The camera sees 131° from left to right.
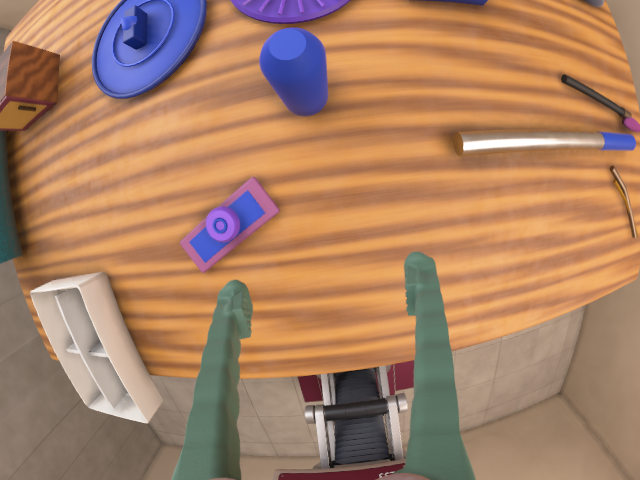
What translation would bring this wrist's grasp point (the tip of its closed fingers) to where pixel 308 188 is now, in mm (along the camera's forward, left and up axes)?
(250, 21, 106)

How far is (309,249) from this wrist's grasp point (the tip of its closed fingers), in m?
0.274

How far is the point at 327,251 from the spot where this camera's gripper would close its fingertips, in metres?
0.272

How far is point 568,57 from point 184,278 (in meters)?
0.904

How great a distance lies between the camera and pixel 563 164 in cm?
38.3

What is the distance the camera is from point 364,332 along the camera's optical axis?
0.475m

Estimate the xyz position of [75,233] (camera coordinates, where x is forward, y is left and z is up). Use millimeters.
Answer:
(461, 553, 15)

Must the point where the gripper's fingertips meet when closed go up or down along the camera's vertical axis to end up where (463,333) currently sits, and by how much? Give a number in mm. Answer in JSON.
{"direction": "down", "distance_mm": 153}

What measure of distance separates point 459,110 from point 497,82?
0.105 meters

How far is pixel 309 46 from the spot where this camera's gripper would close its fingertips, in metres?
0.213

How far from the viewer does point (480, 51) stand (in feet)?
1.148

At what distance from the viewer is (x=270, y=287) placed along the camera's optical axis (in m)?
0.462

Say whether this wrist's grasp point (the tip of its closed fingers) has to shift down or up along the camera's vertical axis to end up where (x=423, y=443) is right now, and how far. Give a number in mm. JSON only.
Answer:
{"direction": "down", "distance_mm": 17}

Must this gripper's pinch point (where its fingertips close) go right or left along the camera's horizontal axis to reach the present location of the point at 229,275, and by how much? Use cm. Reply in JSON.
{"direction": "left", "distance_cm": 16.0}

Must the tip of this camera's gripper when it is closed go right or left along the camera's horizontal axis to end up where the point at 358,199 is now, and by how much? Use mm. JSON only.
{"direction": "right", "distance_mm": 55}

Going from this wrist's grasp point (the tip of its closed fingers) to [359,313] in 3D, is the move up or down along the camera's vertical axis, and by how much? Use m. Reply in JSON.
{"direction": "down", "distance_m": 0.099}

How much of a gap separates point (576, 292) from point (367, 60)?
0.657 meters

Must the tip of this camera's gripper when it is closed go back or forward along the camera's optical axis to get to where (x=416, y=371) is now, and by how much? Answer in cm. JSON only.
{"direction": "back", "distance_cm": 9.8}

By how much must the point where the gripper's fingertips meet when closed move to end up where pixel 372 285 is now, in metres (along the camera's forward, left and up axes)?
(0.282, -0.083, -0.048)

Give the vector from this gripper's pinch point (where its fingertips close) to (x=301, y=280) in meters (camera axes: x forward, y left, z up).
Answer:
(0.285, 0.034, -0.039)
